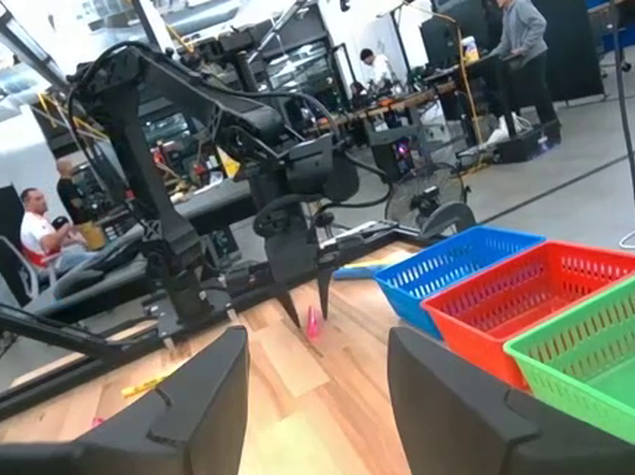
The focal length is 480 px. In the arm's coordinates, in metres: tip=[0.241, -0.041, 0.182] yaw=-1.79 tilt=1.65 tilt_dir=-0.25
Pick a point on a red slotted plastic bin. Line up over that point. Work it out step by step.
Red slotted plastic bin: pixel (497, 302)
Where the gripper would land: below the picture
Offset right in the picture ≈ 0.155 m
Offset up in the picture ≈ 0.331 m
Picture right, in the arm's axes = (cos(yaw), sin(yaw)) = (cos(-1.79), sin(-1.79)) = (-0.217, -0.976)
Picture up, in the arm's axes = (-sin(yaw), cos(yaw)) = (0.976, -0.217)
Move = offset right · picture right + offset up · picture up = 0.155 · (-0.217, -0.976) + 0.331 · (0.976, -0.217) = (0.289, -0.223) m
Target = tip + move = (0.241, -0.041) + (0.289, -0.223) = (0.530, -0.264) m
Distance to move = √(0.289² + (-0.223)²) = 0.365 m
Lined up already (within 0.02 m)? 0.365 ≥ 0.02, so no
